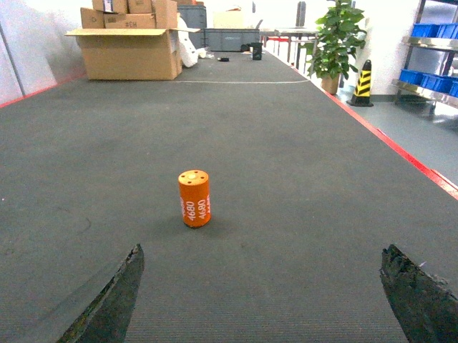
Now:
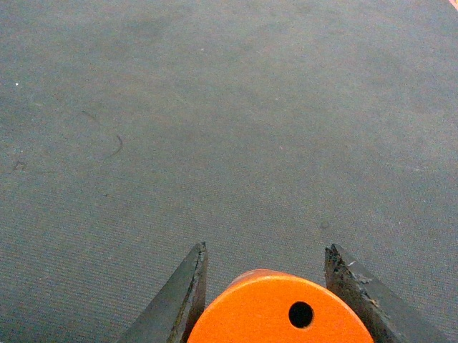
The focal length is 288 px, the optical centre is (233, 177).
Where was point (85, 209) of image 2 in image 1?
[65, 268]
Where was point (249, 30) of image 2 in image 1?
[182, 135]
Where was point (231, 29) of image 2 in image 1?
[169, 137]
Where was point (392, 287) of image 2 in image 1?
[292, 271]
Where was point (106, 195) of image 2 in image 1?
[80, 257]
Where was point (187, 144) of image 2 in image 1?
[140, 214]
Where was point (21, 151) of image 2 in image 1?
[10, 241]
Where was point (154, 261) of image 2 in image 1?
hidden
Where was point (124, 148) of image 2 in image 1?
[92, 225]
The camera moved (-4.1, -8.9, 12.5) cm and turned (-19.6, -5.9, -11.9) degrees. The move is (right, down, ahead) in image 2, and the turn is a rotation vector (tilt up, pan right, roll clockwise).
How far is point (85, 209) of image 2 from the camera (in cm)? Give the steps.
Match in image 1: (65, 268)
Lens distortion: small
With the camera's turn undone = (65, 268) rotated by (19.6, 5.9, 11.9) degrees = (102, 135)
Shift in y = 135 - 209 = -74 px
Pixels from centre = 135 - 177 = -42 px
Depth = (focal length · move down - pixels from centre · move ahead) / shift = (288 · (-8.9) - (-42) · 12.5) / (-74) = (-2563.2 - (-525)) / (-74) = -2038.2 / (-74) = 27.5 cm
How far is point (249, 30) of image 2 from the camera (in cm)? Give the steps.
Match in image 1: (182, 135)
Lens distortion: small
With the camera's turn undone = (182, 135) rotated by (19.6, 5.9, 11.9) degrees = (230, 18)
Shift in x = 230 - 249 = -19 px
Pixels from centre = 230 - 233 = -3 px
Depth = (focal length · move right - pixels from centre · move ahead) / shift = (288 · (-4.1) - (-3) · 12.5) / (-19) = (-1180.8 - (-37.5)) / (-19) = -1143.3 / (-19) = 60.2 cm
